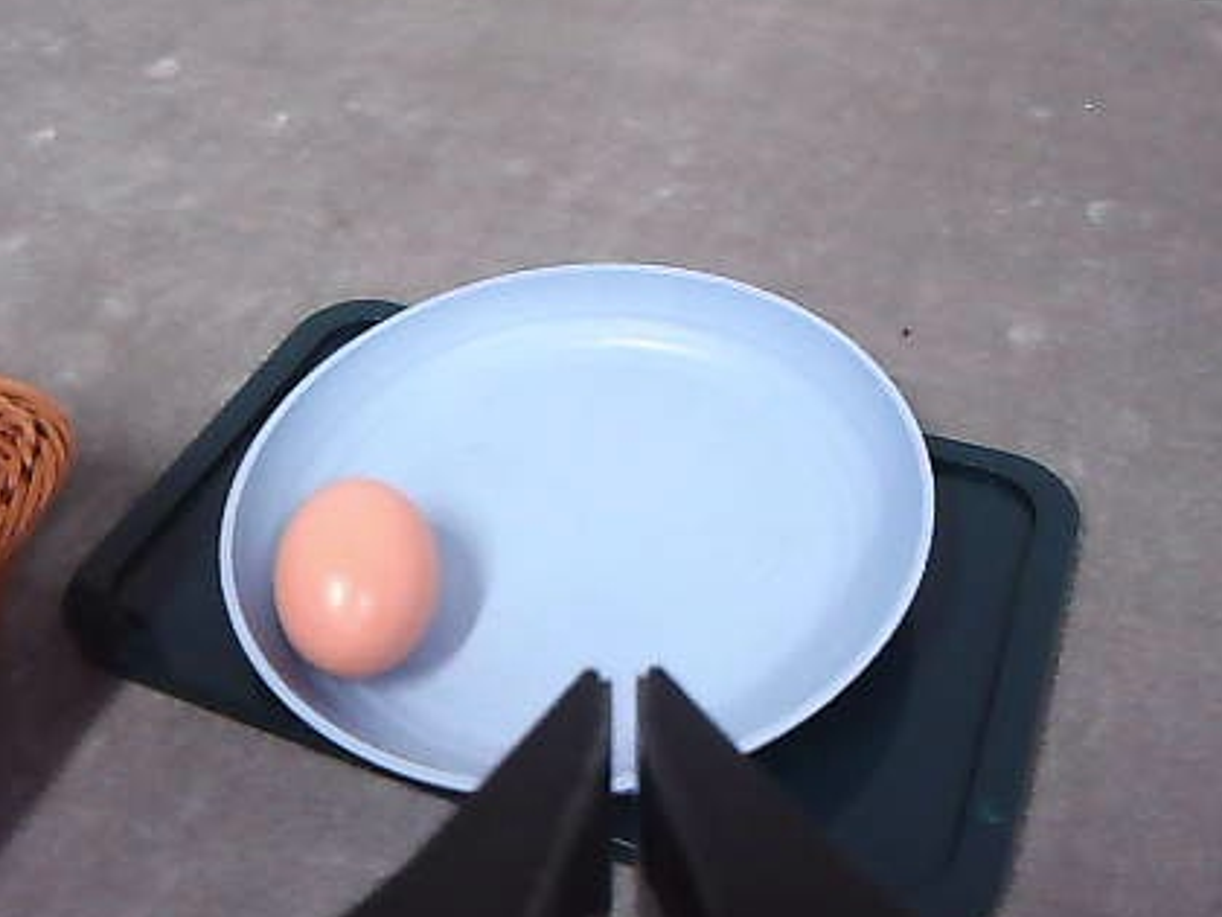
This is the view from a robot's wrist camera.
From where the picture was taken, the blue plate at pixel (621, 461) is about 0.40 m away.
A string stretched from the blue plate at pixel (621, 461) to the smooth pinkish-brown egg at pixel (359, 574) would measure 0.10 m.
The smooth pinkish-brown egg at pixel (359, 574) lies at roughly 0.34 m from the camera.
A grasp on the smooth pinkish-brown egg at pixel (359, 574) requires a jaw opening of about 0.04 m.
